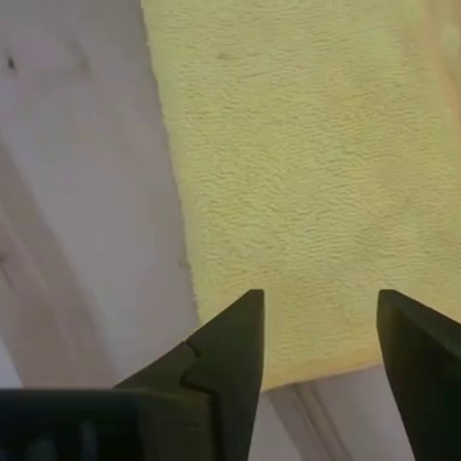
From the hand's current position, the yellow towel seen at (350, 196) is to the right.
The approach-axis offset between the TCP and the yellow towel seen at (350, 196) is 8.9cm.
